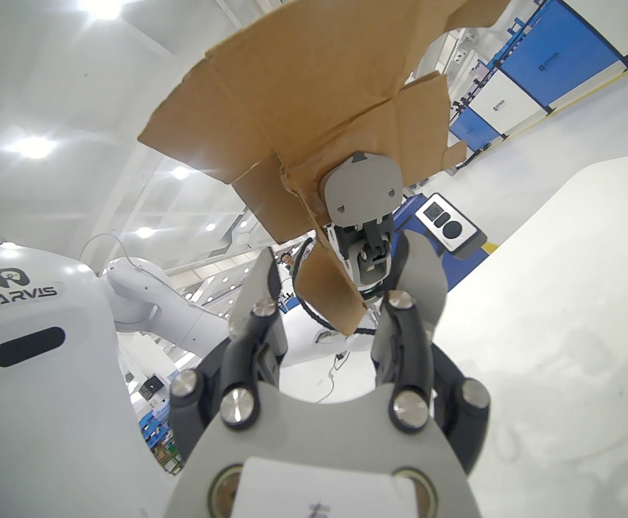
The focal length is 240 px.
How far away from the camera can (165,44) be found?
3.274m

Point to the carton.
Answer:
(304,113)

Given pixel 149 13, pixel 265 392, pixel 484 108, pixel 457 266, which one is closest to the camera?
pixel 265 392

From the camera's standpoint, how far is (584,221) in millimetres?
414

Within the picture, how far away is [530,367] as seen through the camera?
30.3cm

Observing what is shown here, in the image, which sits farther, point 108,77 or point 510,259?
point 108,77

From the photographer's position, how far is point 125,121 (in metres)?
3.451

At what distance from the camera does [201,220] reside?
5.164 metres

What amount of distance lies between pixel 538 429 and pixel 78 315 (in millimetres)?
557

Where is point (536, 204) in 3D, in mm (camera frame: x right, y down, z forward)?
(1734, -341, 1841)

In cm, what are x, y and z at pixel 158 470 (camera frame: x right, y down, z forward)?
(-22.7, 30.9, 28.5)

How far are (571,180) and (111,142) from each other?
5096mm

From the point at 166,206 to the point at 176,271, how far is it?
155.6 centimetres

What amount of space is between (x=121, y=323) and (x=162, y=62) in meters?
4.779

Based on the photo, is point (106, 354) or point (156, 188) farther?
point (156, 188)

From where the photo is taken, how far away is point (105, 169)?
3.527 meters

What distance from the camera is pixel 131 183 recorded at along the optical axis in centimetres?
379.8

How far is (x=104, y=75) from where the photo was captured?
295.2 centimetres
